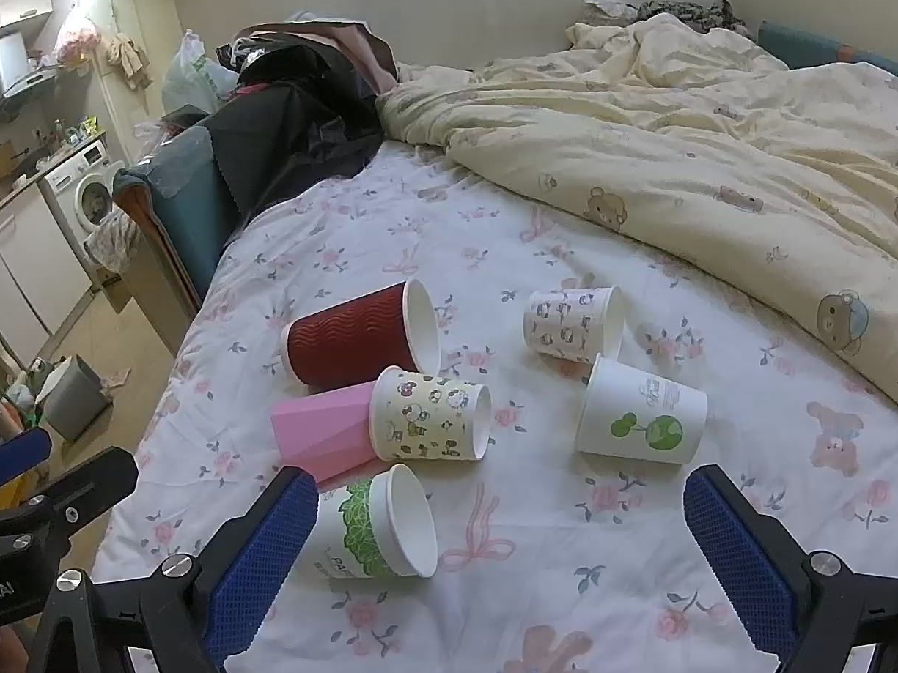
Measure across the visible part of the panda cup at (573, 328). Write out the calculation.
True span: about 5.9 cm
Edges: (571, 289), (575, 362)
Apparent span = sqrt((575 - 571)^2 + (362 - 289)^2) = 73 px
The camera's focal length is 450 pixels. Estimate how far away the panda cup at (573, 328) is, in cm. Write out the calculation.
Depth = focal length * true span / apparent span = 450 * 5.9 / 73 = 36.4 cm
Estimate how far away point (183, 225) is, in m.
0.50
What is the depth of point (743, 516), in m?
0.08
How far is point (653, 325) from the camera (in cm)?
38.1
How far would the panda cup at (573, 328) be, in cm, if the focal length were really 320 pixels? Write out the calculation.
Depth = focal length * true span / apparent span = 320 * 5.9 / 73 = 25.9 cm
